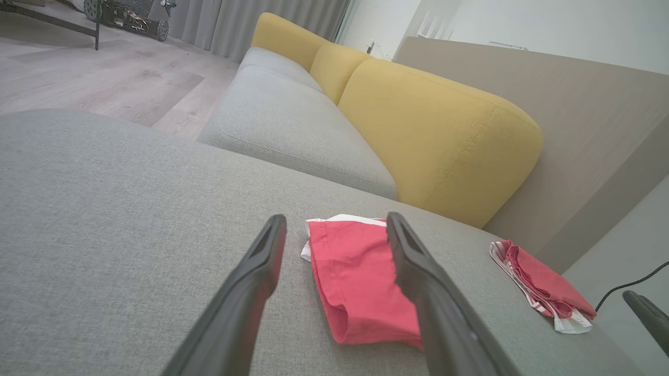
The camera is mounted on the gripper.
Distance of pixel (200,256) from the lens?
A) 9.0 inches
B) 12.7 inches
A

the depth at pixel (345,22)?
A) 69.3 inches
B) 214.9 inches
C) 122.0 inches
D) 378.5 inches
C

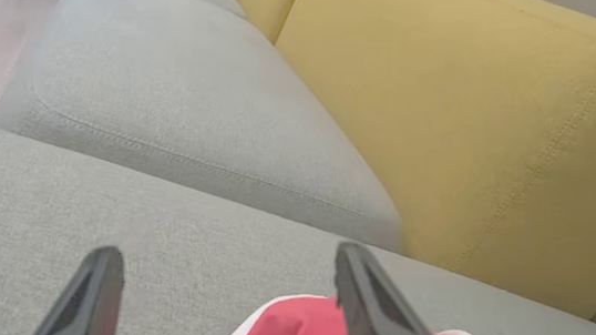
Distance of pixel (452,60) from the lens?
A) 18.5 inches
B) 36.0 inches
B

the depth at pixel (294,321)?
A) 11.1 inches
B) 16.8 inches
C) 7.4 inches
A

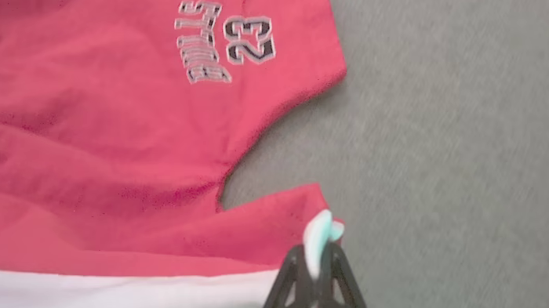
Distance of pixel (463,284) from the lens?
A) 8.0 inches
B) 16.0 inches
A

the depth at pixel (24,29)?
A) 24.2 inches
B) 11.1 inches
B

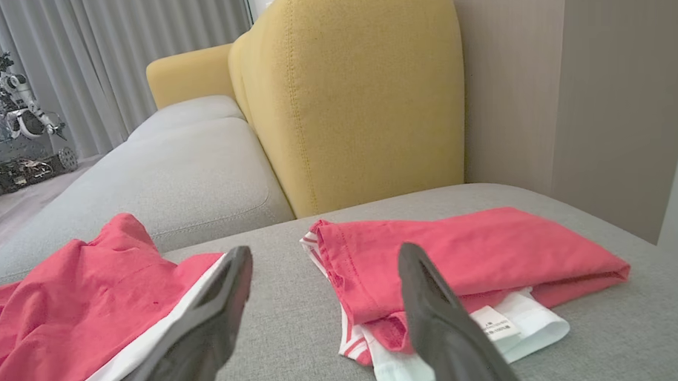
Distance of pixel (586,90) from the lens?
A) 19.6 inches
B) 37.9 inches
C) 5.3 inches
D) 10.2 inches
A

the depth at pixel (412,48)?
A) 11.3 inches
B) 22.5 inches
B

